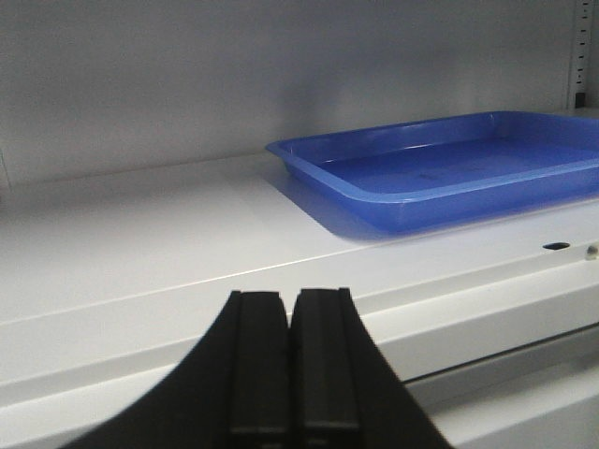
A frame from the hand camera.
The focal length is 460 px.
Locate the blue tray with one point. Answer: [440, 174]
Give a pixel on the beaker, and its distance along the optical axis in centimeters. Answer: beaker not found
Work out which of the point at [171, 280] and the point at [270, 117] is closer to the camera. Answer: the point at [171, 280]
